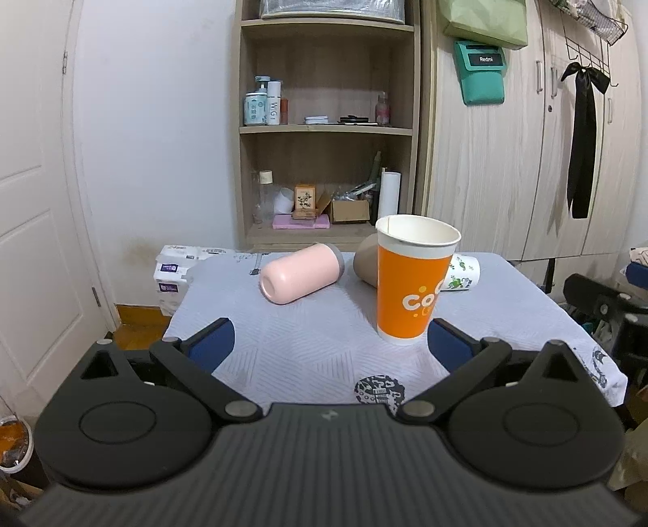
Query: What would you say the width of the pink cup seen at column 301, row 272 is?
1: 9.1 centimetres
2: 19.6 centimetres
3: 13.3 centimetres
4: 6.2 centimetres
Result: 4
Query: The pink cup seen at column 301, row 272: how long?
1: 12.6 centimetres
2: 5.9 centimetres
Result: 1
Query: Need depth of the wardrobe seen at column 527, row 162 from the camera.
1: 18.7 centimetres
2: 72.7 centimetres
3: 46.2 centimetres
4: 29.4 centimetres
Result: 2
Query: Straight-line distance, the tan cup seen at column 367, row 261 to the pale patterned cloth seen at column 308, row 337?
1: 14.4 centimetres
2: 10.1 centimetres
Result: 1
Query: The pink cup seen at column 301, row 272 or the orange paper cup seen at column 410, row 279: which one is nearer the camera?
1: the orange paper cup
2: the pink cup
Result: 1
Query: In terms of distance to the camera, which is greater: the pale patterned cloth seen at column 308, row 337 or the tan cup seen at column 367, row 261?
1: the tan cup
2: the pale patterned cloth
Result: 1
